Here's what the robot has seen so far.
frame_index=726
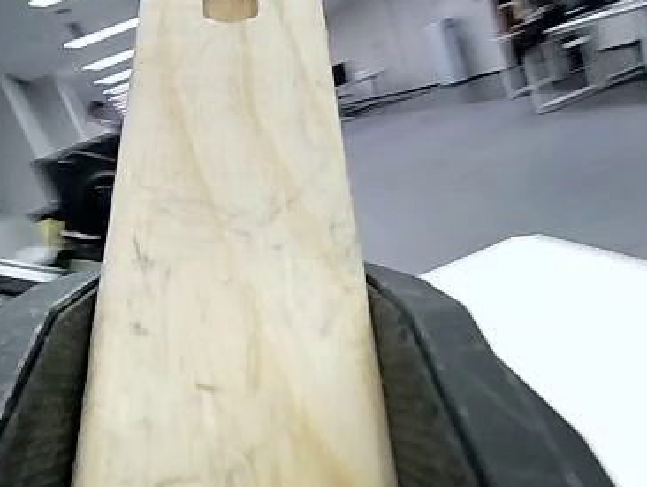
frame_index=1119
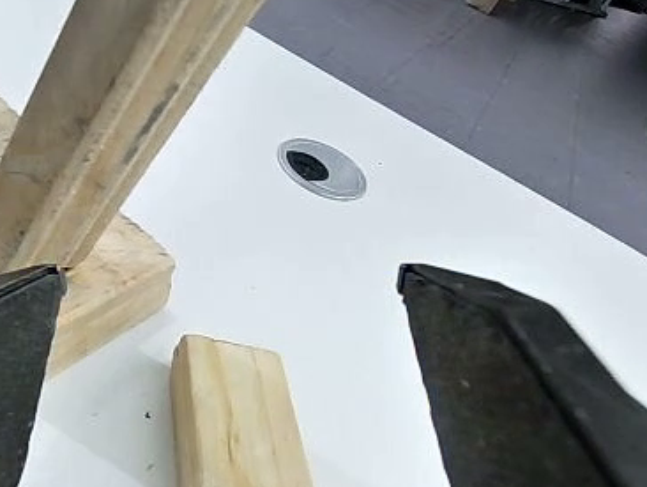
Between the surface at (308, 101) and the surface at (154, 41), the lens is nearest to the surface at (154, 41).
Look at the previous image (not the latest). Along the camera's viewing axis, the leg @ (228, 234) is 0.084m out.
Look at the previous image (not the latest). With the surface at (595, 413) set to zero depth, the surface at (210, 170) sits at -0.373m.
